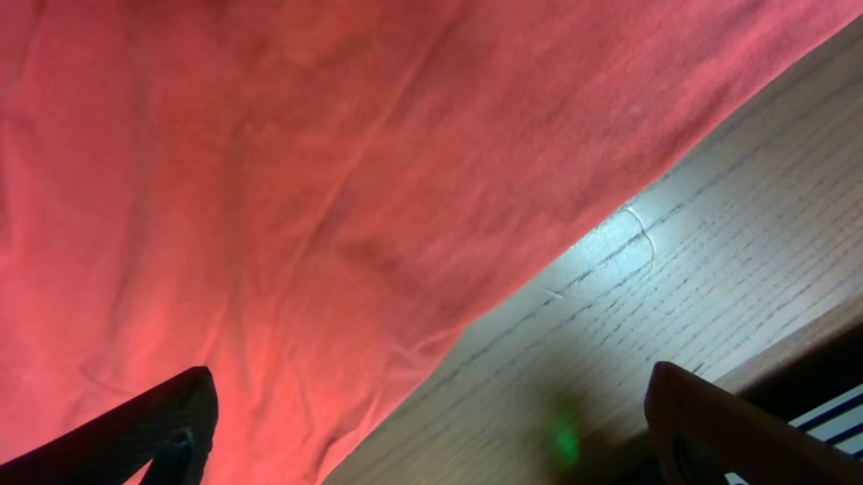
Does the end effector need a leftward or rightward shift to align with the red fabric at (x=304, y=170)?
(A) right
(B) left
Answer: B
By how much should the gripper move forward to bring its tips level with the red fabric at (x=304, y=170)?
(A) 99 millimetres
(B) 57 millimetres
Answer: A
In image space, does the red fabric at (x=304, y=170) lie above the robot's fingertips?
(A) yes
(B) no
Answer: A
